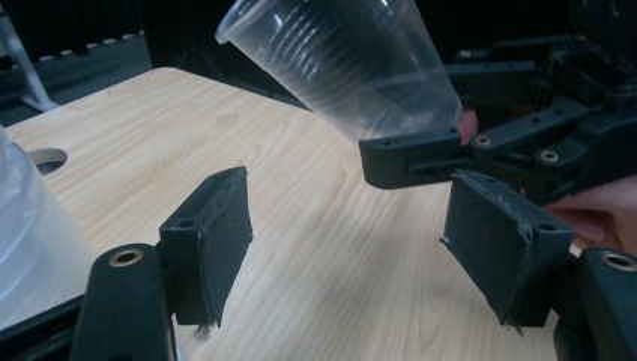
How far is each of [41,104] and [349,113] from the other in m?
1.803

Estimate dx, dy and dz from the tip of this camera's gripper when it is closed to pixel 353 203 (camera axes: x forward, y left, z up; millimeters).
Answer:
(206, -25, -15)

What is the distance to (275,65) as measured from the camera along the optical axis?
116 mm

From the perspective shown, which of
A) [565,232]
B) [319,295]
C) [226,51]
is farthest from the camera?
[226,51]

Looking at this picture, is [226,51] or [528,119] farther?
[226,51]

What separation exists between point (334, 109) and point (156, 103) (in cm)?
38.1

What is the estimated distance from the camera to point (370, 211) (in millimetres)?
313

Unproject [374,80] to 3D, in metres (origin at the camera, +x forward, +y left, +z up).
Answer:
(0.120, -0.021, 0.037)

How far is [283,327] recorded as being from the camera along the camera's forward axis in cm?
22.1

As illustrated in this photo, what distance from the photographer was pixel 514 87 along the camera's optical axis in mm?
163

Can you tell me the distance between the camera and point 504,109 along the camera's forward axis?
0.175 m

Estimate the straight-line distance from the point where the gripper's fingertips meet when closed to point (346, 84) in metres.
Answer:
0.043

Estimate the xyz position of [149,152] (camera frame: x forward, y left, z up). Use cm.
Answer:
(35.0, 18.2, 3.0)

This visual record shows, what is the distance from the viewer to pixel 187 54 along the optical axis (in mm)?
1354

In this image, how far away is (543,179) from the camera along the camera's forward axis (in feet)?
0.372

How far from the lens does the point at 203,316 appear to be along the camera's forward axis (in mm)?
73

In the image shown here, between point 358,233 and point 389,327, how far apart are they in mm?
85

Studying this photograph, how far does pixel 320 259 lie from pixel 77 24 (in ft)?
7.667

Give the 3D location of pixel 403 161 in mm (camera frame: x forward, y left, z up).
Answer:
(134, -35, 8)

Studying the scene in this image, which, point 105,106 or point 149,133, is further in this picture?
point 105,106

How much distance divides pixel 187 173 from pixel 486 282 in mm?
305

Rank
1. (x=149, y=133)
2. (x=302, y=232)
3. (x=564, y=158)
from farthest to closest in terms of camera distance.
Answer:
1. (x=149, y=133)
2. (x=302, y=232)
3. (x=564, y=158)

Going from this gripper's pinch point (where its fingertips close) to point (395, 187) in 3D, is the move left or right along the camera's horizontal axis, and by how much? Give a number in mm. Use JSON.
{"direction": "right", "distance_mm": 24}

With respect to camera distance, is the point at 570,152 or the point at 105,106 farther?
the point at 105,106

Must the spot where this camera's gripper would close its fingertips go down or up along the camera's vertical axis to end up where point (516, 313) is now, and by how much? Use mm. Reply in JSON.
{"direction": "down", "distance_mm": 23}

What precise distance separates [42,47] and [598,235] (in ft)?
7.966

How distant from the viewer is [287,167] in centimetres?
35.2
